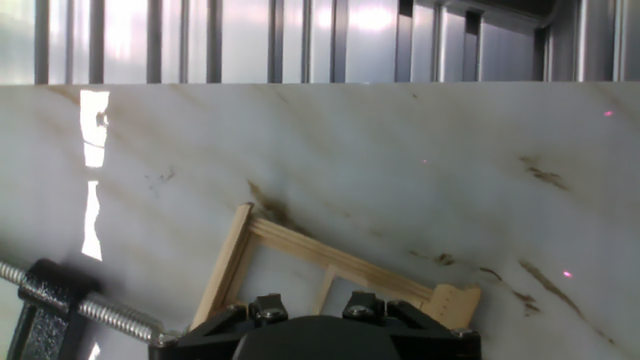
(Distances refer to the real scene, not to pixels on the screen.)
Prompt: Now find how far the point at (585, 324) is from the point at (527, 16). No need to be exact. Tell me briefly.
Response: About 7 inches apart.

Prompt: Now find how far the point at (570, 108) is from the point at (207, 63). No need to be exact. Tell me briefly.
Response: About 9 inches apart.

Prompt: Now find how far the point at (574, 55) is from the point at (614, 186). No need to be exact. Tell me briefly.
Response: About 3 inches apart.

Prompt: Along the viewing direction, how far away is the point at (614, 186)? No need to be exact. Tell me briefly.
Response: 10 inches from the camera.

Prompt: In this picture, how far from the camera is the point at (207, 63)? No need to be exact. Answer in a sentence.
Response: The depth is 11 inches.

Prompt: What depth would a depth sensor at the camera report for the point at (527, 16)? No need to be exact. Tell me briefly.
Response: Maybe 10 inches.

Prompt: Could you estimate how far the point at (570, 108) is from the camera? No need to be exact. Tell me briefly.
Response: Roughly 10 inches from the viewpoint.

